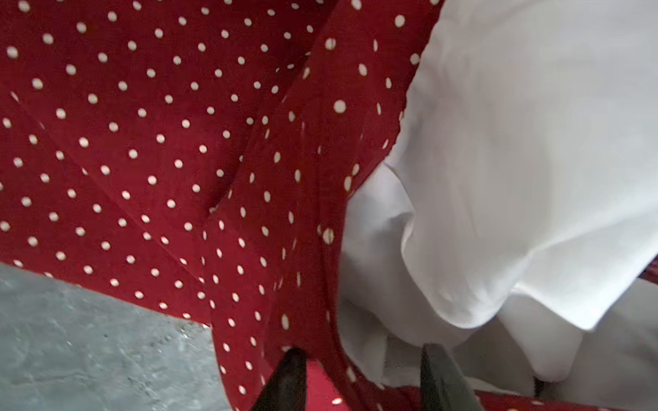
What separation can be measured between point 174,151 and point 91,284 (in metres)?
0.077

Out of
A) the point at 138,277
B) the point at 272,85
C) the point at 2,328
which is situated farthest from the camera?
the point at 2,328

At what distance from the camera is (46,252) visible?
186 millimetres

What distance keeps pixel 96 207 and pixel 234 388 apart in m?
0.099

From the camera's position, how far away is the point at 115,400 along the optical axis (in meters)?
0.229

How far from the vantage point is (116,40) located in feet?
0.518

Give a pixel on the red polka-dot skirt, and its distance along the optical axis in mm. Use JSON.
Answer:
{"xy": [69, 81], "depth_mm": 162}

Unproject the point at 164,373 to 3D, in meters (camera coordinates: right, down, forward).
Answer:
(-0.091, 0.087, 0.226)

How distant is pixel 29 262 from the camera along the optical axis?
18.8 centimetres

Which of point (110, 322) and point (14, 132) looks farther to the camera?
point (110, 322)

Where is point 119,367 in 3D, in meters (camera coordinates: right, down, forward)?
(-0.114, 0.082, 0.223)

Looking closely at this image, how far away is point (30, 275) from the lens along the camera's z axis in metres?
0.204

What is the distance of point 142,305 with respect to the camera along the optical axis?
0.643 ft

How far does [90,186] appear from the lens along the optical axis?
0.580 feet

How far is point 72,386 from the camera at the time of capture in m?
0.226

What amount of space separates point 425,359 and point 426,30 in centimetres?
8.9

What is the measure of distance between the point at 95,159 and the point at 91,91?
0.028 m
